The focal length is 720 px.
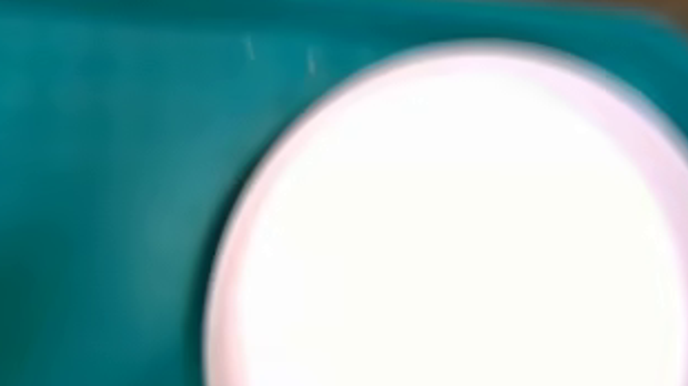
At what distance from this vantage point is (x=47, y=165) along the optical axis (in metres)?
0.221

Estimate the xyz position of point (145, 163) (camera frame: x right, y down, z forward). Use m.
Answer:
(-0.065, -0.010, 0.231)

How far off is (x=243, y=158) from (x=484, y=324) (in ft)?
0.332

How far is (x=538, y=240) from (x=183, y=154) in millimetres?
127

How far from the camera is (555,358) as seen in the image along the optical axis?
0.873 feet

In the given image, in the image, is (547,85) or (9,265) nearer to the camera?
(9,265)

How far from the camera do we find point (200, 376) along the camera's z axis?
23.2 centimetres

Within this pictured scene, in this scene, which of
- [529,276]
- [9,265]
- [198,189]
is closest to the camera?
[9,265]

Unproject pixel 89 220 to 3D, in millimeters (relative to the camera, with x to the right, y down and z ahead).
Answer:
(-82, 9, 224)

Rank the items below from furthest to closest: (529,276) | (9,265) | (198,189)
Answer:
1. (529,276)
2. (198,189)
3. (9,265)

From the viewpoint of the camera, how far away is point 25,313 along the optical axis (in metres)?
0.215

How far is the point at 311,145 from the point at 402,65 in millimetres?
39

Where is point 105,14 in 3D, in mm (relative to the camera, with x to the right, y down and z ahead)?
(-78, -59, 229)

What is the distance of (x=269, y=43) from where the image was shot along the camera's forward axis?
247 mm

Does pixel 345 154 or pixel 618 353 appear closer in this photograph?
pixel 345 154

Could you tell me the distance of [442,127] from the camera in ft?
0.820

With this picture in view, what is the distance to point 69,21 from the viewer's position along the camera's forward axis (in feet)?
0.740

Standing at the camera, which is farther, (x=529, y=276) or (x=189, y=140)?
(x=529, y=276)

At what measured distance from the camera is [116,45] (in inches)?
9.10

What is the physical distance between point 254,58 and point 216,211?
0.054 meters

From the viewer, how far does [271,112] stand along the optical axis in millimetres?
247

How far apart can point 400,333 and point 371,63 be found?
9.4cm

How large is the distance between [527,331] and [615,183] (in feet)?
0.194
